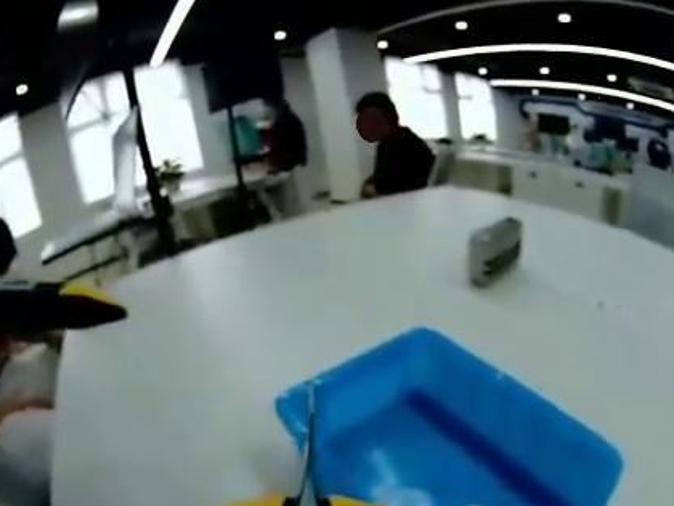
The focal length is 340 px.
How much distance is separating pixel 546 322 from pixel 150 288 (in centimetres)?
58.5

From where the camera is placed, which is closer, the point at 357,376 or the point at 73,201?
the point at 357,376

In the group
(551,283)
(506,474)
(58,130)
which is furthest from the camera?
(58,130)

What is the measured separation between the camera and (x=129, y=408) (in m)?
0.240

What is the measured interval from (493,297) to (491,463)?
0.795 ft

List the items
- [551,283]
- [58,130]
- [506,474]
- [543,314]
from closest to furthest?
1. [506,474]
2. [543,314]
3. [551,283]
4. [58,130]

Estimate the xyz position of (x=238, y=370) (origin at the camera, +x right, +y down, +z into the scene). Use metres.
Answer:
(-0.090, 0.106, 0.289)

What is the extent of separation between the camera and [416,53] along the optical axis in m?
4.573

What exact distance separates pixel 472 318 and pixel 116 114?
167.69 inches

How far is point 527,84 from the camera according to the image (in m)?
4.984

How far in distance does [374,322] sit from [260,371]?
131mm

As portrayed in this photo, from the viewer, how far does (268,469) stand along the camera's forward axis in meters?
0.183

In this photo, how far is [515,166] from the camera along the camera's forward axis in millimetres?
2312

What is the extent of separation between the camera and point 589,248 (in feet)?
1.772

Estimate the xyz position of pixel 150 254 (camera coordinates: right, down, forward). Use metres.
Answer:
(-1.231, -0.038, 2.034)

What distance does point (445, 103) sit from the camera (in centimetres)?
528.2

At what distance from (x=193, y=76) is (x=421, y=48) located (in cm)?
319.1

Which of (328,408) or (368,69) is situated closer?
(328,408)

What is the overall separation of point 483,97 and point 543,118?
1.908 metres

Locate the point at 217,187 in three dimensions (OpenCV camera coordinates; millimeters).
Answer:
(-802, -480, 2227)

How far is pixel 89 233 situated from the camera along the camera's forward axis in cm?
62.3

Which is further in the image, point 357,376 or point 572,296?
point 572,296

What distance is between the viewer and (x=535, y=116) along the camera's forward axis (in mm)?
4070
